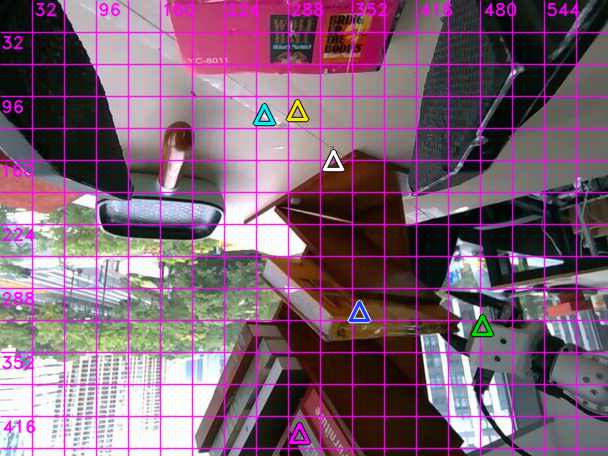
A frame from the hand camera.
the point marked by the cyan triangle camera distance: 376 mm
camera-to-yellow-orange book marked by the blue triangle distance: 391 mm
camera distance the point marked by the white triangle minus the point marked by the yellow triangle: 100 mm
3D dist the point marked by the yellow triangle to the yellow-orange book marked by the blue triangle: 210 mm
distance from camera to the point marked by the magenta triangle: 431 mm
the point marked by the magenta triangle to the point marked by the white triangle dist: 320 mm
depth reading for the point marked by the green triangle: 410 mm
